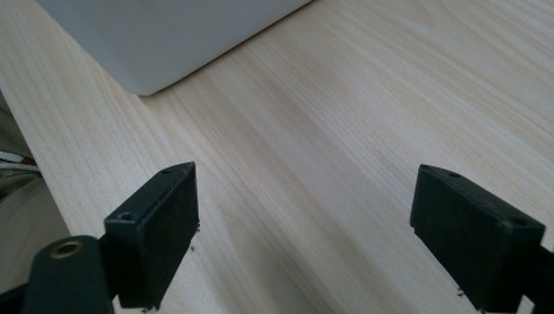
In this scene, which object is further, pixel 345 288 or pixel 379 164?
pixel 379 164

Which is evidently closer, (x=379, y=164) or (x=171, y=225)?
(x=171, y=225)

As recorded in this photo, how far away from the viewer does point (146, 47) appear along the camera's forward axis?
0.14 m

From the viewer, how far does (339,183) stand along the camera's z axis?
0.467 feet

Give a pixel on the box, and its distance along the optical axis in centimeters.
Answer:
[170,39], 14.1 centimeters

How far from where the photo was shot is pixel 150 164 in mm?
152

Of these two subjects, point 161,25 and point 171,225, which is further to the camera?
point 161,25

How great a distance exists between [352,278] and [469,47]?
0.15 metres

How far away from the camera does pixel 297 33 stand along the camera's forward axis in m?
0.18

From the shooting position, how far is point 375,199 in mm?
138

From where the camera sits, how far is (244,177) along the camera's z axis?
147 mm

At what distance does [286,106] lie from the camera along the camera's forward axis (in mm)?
161

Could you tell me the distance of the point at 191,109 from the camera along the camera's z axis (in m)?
0.16

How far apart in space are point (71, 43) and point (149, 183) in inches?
6.77

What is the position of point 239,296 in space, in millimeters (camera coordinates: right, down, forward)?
(-16, 62, 126)

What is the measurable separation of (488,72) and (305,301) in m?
0.16

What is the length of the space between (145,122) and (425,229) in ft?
0.49

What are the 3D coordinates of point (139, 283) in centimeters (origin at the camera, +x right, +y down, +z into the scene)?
(-3.2, 2.9, 6.5)
